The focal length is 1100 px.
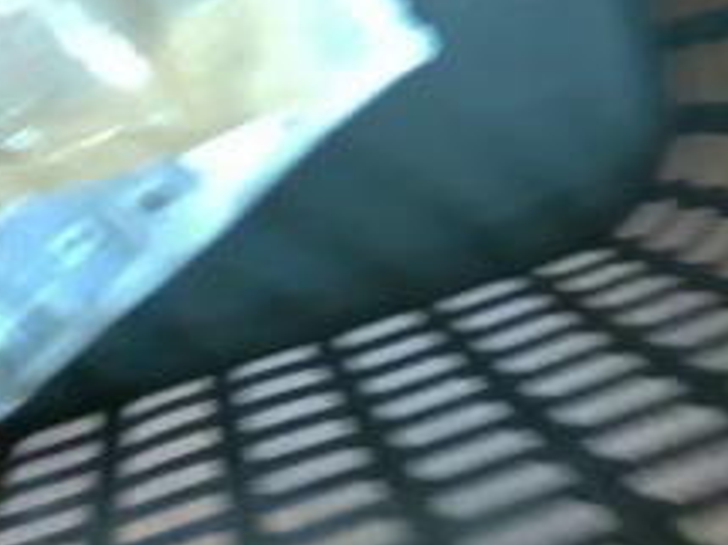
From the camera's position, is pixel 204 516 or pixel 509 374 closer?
pixel 204 516

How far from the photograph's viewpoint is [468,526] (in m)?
0.238

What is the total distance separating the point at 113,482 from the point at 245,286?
0.093 metres

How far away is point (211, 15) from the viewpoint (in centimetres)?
33.8

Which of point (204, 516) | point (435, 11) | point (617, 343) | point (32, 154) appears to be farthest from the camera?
point (435, 11)

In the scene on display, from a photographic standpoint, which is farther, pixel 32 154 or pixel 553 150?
pixel 553 150

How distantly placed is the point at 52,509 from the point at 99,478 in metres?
0.016

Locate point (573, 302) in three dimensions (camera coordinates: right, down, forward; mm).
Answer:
(65, 9, 342)

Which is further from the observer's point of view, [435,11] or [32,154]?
[435,11]

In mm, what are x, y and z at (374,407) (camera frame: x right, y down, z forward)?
(3, 38, 311)

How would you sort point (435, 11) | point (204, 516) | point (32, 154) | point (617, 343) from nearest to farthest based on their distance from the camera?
point (204, 516) → point (617, 343) → point (32, 154) → point (435, 11)

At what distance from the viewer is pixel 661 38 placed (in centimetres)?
37.8

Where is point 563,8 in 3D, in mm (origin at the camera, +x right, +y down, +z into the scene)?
(69, -92, 382)

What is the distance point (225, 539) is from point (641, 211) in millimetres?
201

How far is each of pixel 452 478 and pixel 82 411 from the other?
0.505ft

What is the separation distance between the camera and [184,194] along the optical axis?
1.124ft

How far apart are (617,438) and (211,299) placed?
16.3 centimetres

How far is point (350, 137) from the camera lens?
37.7cm

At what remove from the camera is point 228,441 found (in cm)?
31.1

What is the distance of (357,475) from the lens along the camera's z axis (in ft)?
0.892

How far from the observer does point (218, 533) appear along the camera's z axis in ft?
0.859

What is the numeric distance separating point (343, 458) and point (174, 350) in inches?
4.26

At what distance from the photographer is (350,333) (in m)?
0.380
